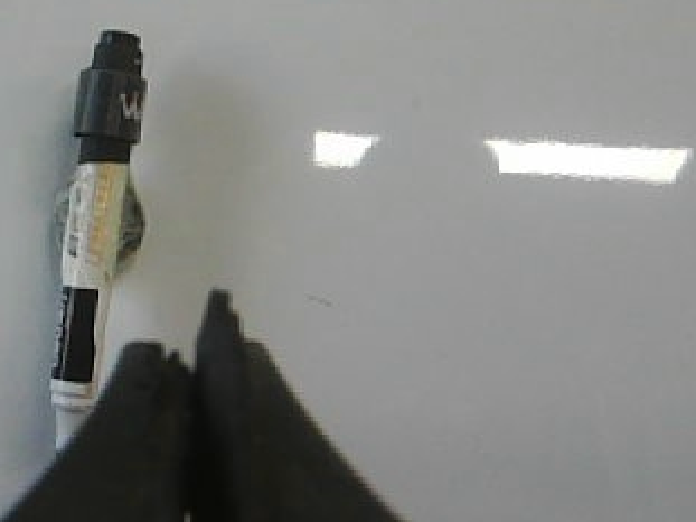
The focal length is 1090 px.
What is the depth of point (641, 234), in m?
0.36
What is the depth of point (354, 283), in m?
0.36
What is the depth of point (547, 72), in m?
0.36
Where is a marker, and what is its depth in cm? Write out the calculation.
Pixel: (110, 86)
Edges: (63, 236), (116, 242)
Size in pixels = √((116 - 63)² + (242 - 236)²) = 53 px
Real size ≈ 1.6 cm
Depth = focal length × real size / size in pixels = 1090 × 1.6 / 53 = 32.9 cm
